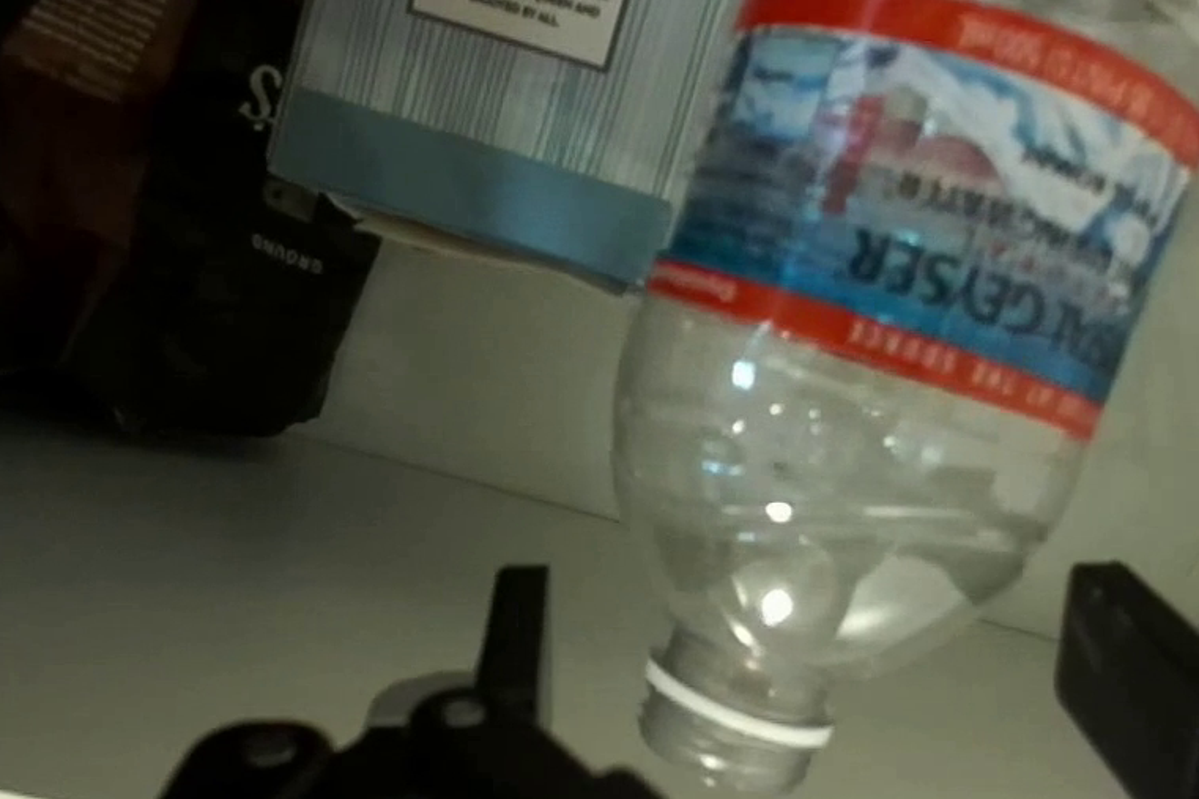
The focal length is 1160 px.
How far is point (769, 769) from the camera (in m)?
0.156
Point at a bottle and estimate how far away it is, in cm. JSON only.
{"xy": [990, 35], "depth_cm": 12.5}
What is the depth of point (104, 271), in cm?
29.9
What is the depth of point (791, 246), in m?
0.134
